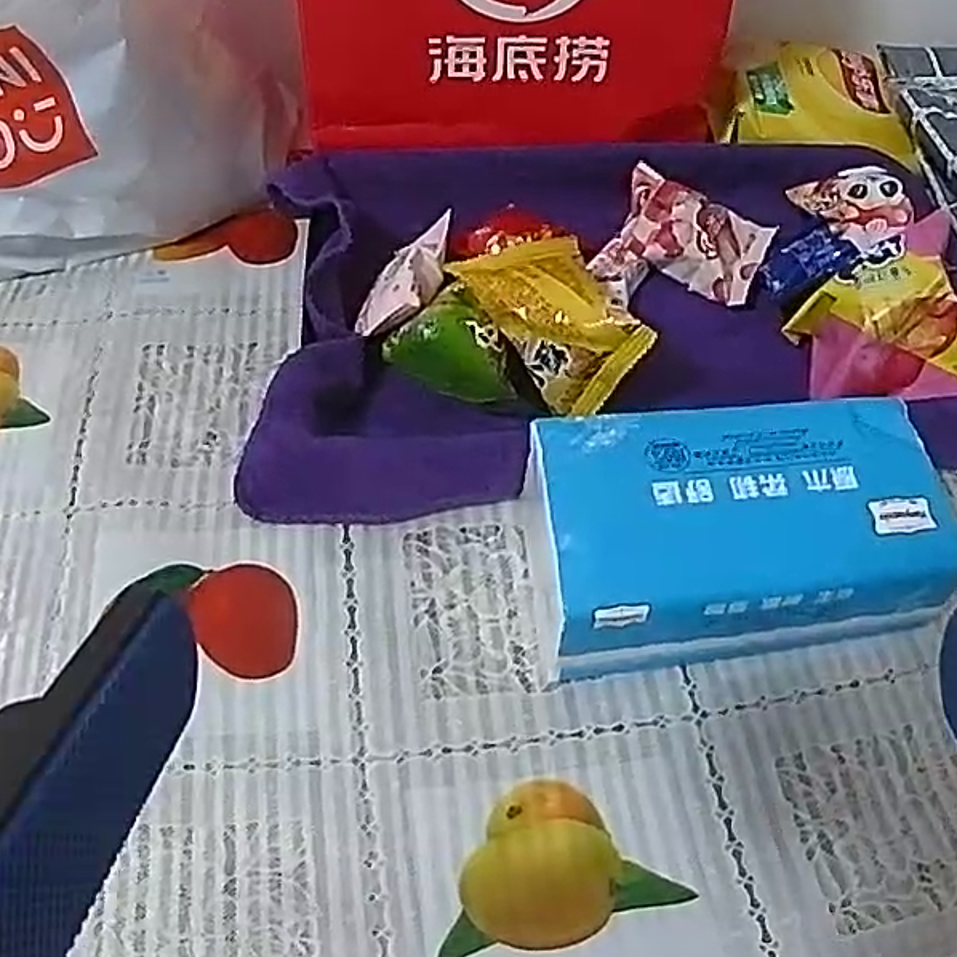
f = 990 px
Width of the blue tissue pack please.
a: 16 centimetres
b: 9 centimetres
b
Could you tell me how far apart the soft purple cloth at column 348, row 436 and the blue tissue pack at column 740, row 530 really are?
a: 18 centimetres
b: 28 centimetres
a
